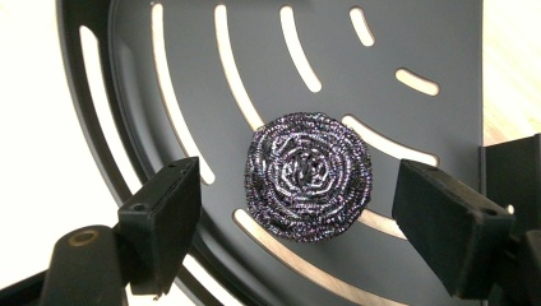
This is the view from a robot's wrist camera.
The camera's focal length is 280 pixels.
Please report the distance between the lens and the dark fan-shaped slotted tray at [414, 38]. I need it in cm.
About 15.5 cm.
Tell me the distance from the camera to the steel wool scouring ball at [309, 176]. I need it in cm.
About 11.4 cm.
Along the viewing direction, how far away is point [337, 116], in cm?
About 15.4 cm.
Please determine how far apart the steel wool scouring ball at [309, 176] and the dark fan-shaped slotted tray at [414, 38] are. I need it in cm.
About 10.6 cm.
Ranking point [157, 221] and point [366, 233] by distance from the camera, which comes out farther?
Point [366, 233].
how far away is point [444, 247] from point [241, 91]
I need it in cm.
About 12.4 cm.
